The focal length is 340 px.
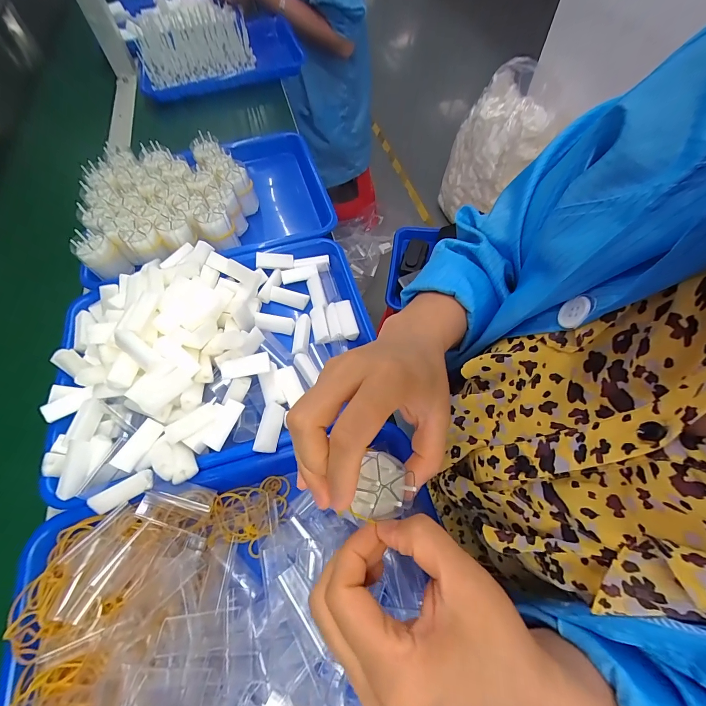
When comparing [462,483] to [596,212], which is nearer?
[596,212]

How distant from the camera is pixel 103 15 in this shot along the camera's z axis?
68.0 cm

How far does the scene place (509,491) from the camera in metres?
0.232

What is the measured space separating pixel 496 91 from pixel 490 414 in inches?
52.56

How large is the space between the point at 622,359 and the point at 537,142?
117.0 cm

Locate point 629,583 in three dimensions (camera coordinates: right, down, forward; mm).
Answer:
(138, 115, 173)

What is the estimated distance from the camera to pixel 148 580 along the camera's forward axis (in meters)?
0.264

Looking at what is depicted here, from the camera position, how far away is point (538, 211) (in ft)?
0.830

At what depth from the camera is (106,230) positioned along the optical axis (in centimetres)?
40.8

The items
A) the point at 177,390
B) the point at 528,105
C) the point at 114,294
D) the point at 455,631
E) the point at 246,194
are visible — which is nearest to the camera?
the point at 455,631

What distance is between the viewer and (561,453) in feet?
0.666

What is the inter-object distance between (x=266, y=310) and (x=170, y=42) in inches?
28.34

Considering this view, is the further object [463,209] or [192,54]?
[192,54]

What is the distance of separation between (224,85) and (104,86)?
0.323 meters

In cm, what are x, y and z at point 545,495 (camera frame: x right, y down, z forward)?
(11.9, 8.8, 21.3)

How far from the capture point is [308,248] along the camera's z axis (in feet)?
1.435

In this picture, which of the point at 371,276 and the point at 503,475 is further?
the point at 371,276

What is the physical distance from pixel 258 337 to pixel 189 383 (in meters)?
0.084

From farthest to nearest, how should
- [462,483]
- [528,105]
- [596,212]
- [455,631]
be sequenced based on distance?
[528,105], [462,483], [596,212], [455,631]

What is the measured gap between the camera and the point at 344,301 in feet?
1.290

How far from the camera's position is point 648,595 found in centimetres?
16.7

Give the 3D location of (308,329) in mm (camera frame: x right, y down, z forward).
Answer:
(-51, -26, 383)
